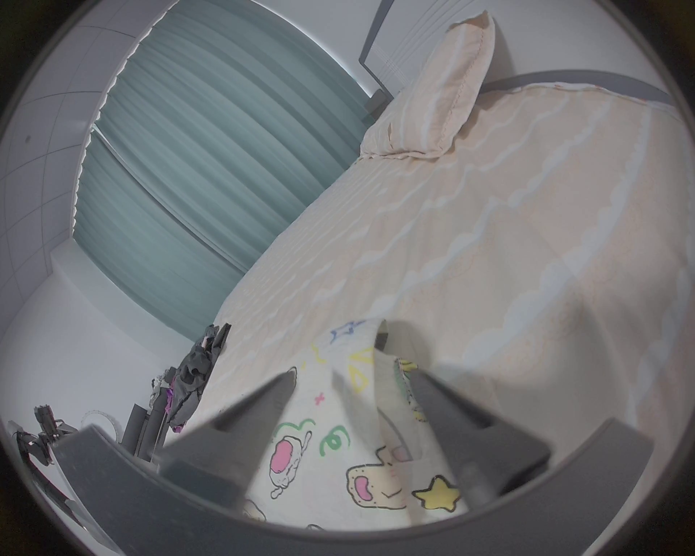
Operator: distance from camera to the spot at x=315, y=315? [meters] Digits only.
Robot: 0.234
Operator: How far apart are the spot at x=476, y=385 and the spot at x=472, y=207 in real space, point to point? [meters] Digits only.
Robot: 0.151
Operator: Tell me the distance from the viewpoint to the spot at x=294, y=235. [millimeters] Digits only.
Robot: 776
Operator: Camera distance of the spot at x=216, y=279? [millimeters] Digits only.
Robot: 1624
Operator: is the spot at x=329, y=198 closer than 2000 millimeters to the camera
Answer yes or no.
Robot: Yes.
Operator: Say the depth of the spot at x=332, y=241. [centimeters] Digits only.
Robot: 36.2
